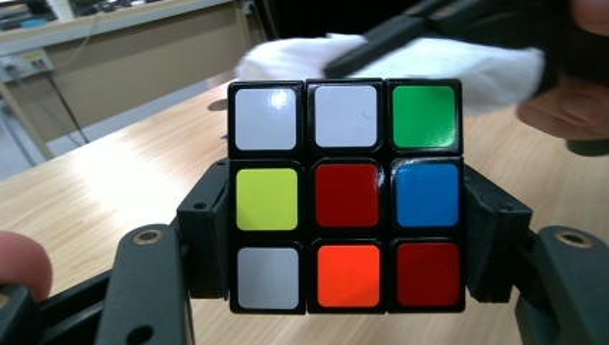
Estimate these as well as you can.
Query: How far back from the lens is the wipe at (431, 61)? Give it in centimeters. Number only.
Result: 11.3
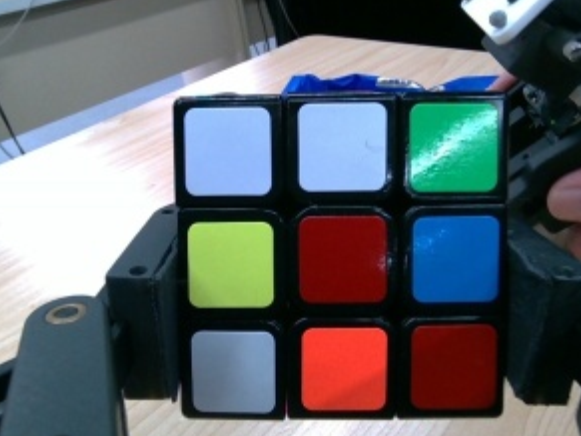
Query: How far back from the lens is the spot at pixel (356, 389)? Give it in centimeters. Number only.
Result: 8.0
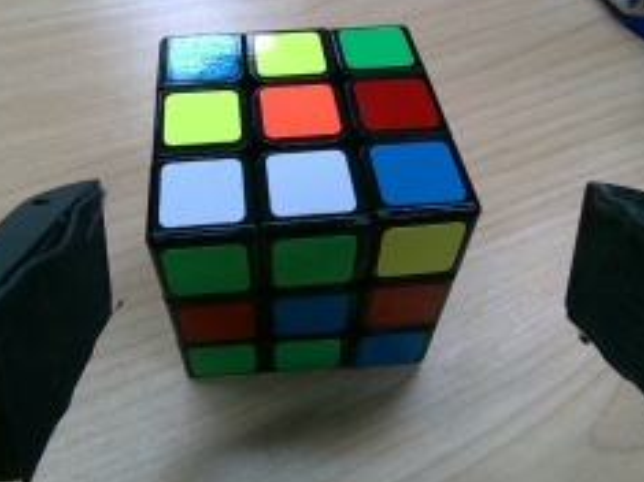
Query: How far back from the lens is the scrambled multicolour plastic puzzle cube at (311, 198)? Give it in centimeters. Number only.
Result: 9.2
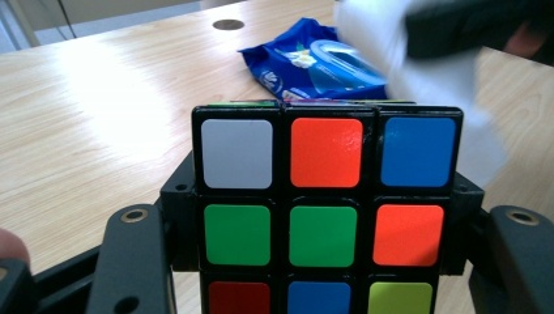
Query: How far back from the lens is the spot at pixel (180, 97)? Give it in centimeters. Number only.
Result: 29.1
